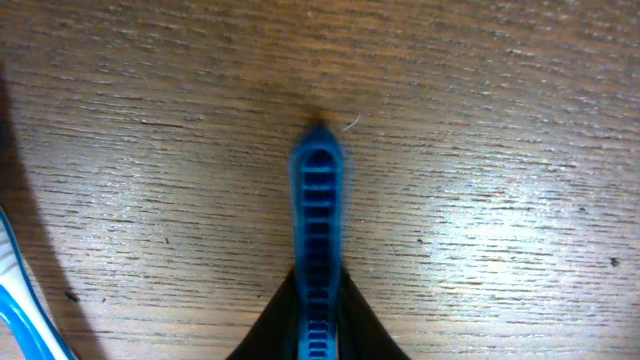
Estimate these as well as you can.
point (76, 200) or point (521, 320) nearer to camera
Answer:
Point (76, 200).
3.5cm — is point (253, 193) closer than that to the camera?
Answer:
No.
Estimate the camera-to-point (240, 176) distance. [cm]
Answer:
7.6cm.
